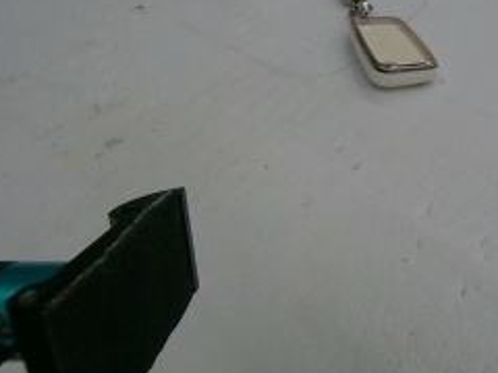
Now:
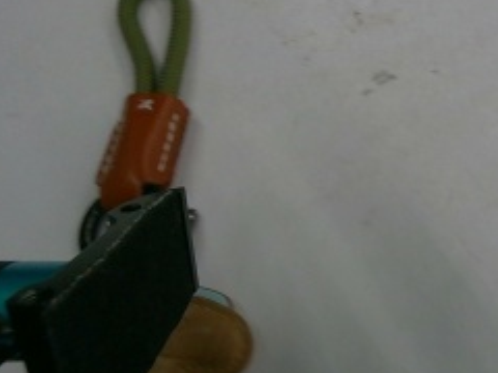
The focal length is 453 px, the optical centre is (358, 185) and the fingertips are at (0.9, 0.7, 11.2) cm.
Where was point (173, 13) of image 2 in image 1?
out of view
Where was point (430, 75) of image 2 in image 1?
[150, 133]
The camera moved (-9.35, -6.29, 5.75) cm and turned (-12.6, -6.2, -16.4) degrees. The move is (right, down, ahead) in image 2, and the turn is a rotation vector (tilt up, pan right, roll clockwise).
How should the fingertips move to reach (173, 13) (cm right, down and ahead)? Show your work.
Same point in image 1: out of view, so can't triangulate
Estimated depth ≈ 17.1 cm
Right of the camera ≈ -7.1 cm
Down from the camera ≈ -6.6 cm
From the fingertips = (right, down, depth) - fingertips = (-7.1, -6.6, 17.1) - (0.9, 0.7, 11.2) = (-8.0, -7.3, 5.9) cm
Between the fingers? no
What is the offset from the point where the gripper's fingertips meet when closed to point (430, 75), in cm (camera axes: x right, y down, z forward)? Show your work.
Same point in image 1: (150, 133)
Lens distortion: small
Corrected for the turn = (150, 133) rotated by (12.6, 6.2, 16.4) degrees = (233, -19)
Disparity in x = 233 - 430 = -197 px
Pixels from centre = 233 - 358 = -125 px
Depth = (focal length * move right - pixels from centre * move ahead) / disparity = (453 * (-9.35) - (-125) * 5.75) / (-197) = (-4235.55 - (-718.75)) / (-197) = -3516.8 / (-197) = 17.9 cm
Right of the camera = (x - centre x) * depth / focal length = (430 - 358) * 17.9 / 453 = 2.8 cm
Down from the camera = (y - centre y) * depth / focal length = (75 - 185) * 17.9 / 453 = -4.3 cm
From the fingertips = (right, down, depth) - fingertips = (2.8, -4.3, 17.9) - (0.9, 0.7, 11.2) = (1.9, -5.0, 6.7) cm
Between the fingers? no
